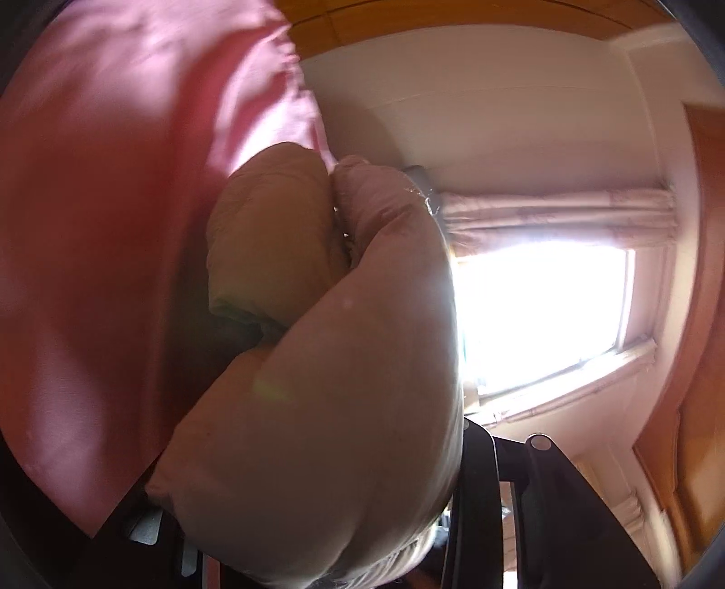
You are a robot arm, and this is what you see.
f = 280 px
Relative to the surface at <173, 147>, how far back does the surface at <505, 189> sit, in inches? Number only. Answer: 45.0
Taking depth into account, what's the distance between the surface at <505, 189> and the surface at <506, 358>, in inches? Number only. Answer: 46.6
From the viewpoint of this shot, is the surface at <540, 210> under 90 inches away? Answer yes or no. Answer: Yes.
camera to the surface at <471, 117> distance pls
Give it in inches. Number only. Answer: 44.1
